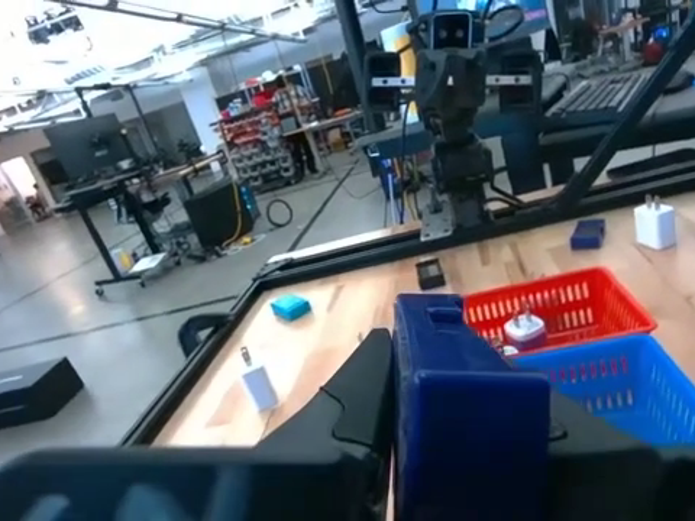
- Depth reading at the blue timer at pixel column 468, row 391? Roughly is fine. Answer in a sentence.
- The picture puts the blue timer at pixel column 468, row 391 at a depth of 55 millimetres.
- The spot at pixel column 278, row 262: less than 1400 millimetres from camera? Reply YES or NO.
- YES
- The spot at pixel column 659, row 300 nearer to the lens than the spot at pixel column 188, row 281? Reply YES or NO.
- YES
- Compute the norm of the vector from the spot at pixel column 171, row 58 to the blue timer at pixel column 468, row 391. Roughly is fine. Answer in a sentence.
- Between the spot at pixel column 171, row 58 and the blue timer at pixel column 468, row 391, the distance is 5388 millimetres.
